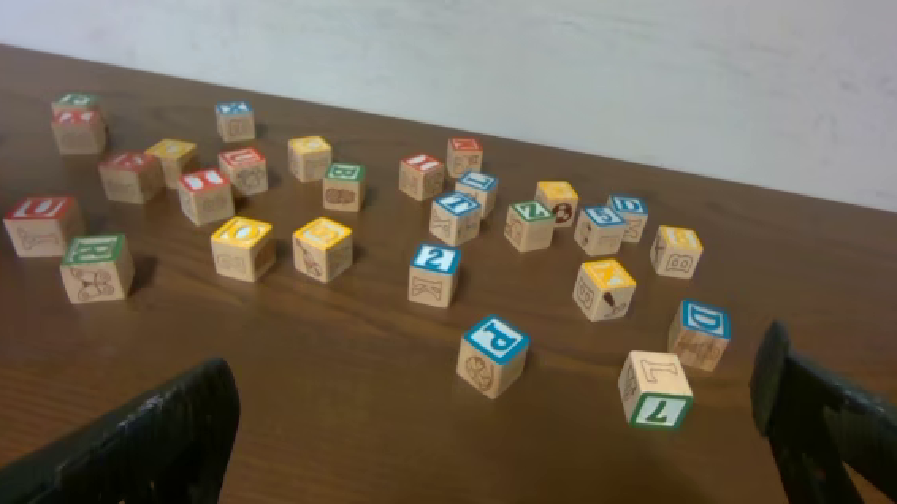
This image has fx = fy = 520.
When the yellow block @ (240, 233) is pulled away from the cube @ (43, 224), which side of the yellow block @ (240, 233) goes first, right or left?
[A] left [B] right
[B] right

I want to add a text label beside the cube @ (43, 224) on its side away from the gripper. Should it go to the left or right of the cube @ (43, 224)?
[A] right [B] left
[B] left

